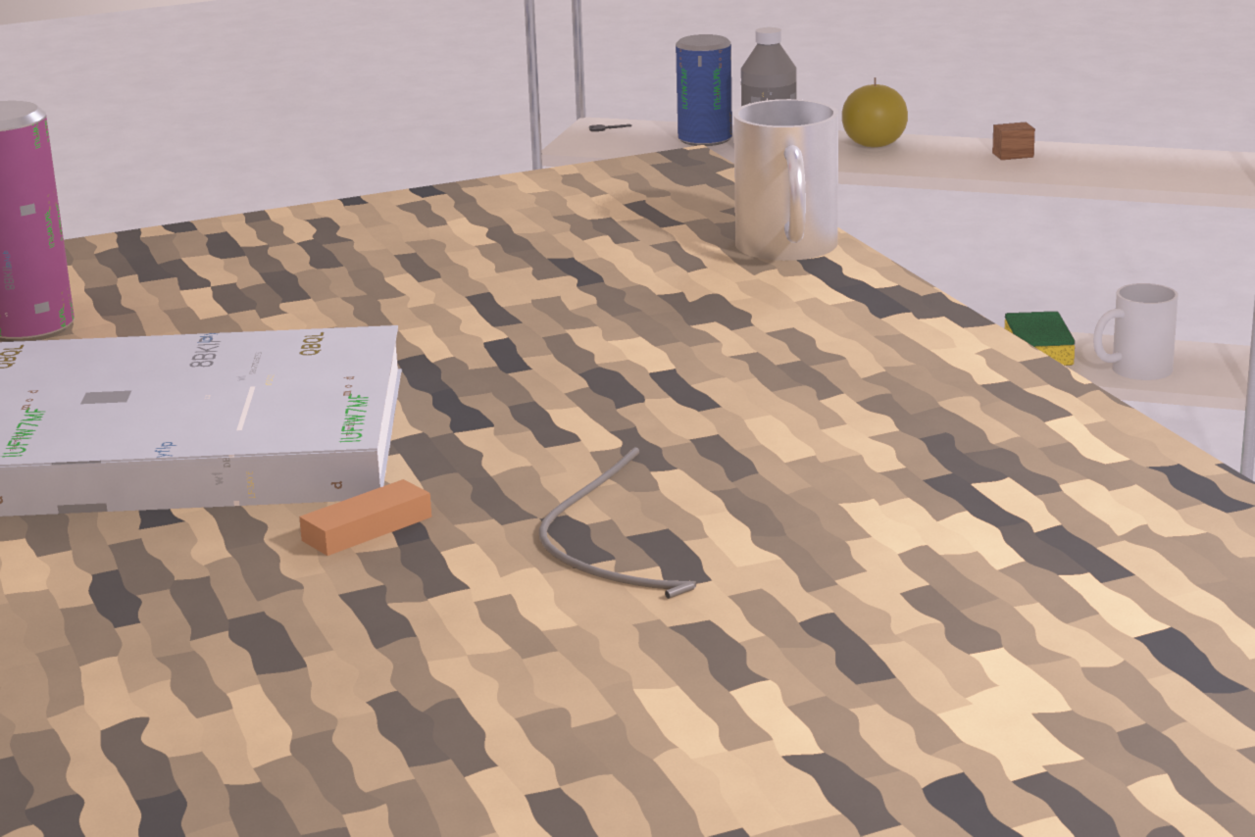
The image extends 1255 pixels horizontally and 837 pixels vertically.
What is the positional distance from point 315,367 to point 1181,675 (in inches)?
19.58

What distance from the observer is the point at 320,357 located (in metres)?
1.201

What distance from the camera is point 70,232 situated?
13.214ft

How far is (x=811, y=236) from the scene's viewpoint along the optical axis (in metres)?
1.400

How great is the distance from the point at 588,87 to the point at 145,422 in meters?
3.793

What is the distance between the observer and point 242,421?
1.122m

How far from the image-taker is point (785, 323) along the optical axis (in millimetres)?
1300

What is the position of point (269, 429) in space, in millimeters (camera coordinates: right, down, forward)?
(-179, 6, 1112)

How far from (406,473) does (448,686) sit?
0.714ft

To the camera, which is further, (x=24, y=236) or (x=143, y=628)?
(x=24, y=236)

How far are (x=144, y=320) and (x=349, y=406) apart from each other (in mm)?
259

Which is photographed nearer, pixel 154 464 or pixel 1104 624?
pixel 1104 624

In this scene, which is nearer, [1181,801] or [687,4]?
[1181,801]

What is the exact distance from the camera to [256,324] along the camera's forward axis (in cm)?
132.7

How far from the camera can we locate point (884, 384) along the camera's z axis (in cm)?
121.0

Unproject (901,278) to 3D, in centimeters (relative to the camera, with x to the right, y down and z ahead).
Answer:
(16.8, -8.6, 136.5)

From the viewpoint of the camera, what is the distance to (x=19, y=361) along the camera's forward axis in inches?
47.63

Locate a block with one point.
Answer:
[365, 516]
